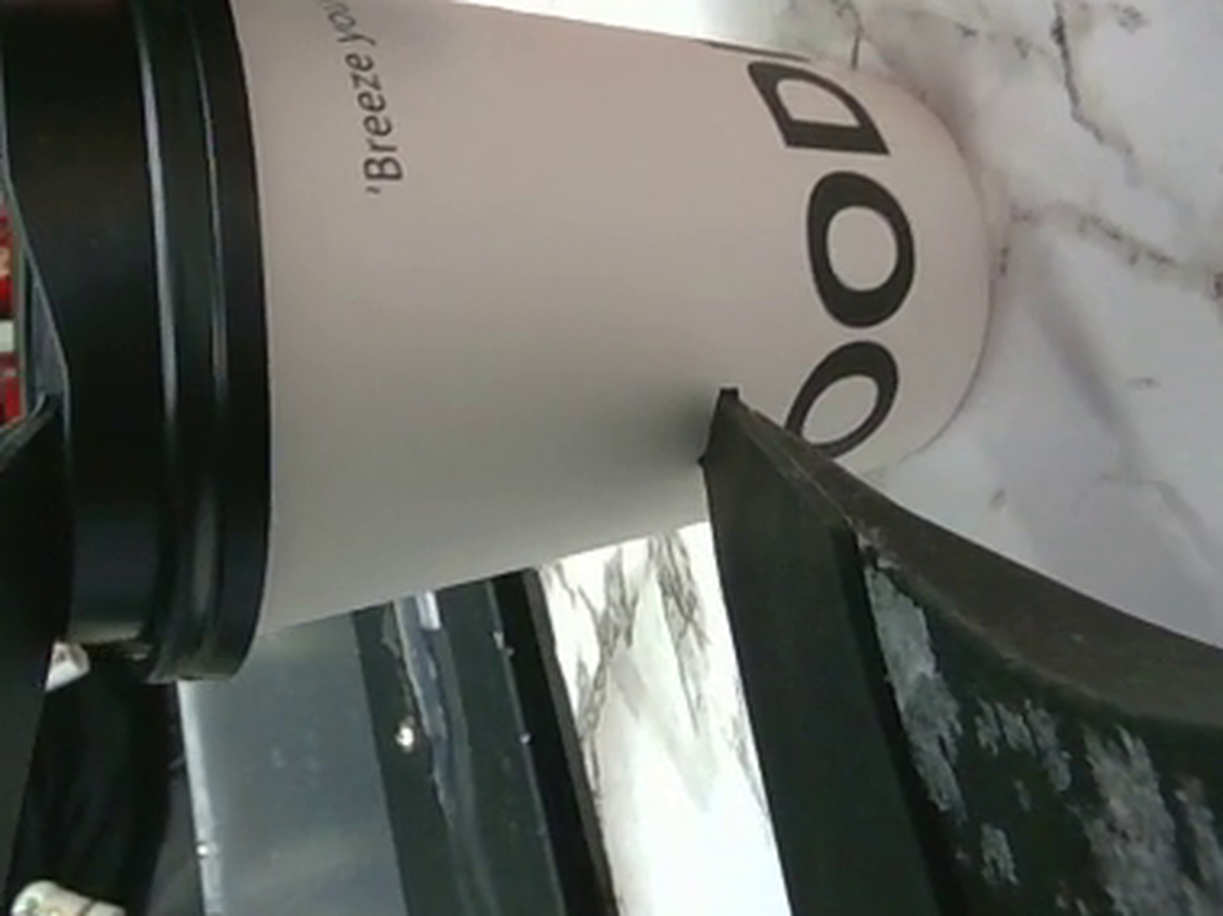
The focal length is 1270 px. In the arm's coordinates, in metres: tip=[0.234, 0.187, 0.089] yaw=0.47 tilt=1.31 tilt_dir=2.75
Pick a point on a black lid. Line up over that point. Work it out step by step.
Black lid: at (127, 120)
Spot straight below the gripper: (906, 404)
Offset right in the picture ≈ 0.012 m (measured parallel to the ground, though from here the point appears left of the landing spot)
Offset up in the picture ≈ 0.037 m
Picture right, in the arm's axes = (cos(yaw), sin(yaw)) = (cos(0.47), sin(0.47)) = (0.892, 0.453)
Picture up, in the arm's axes = (-sin(yaw), cos(yaw)) = (-0.453, 0.892)
Move = offset right * picture right + offset up * picture up = 0.012 * (0.892, 0.453) + 0.037 * (-0.453, 0.892) = (-0.006, 0.038) m
Target = tip + move = (0.234, 0.187) + (-0.006, 0.038) = (0.228, 0.225) m
Length of the move = sqrt((-0.006)^2 + 0.038^2) = 0.038 m
Already lined up (within 0.02 m)? 0.038 >= 0.02, so no
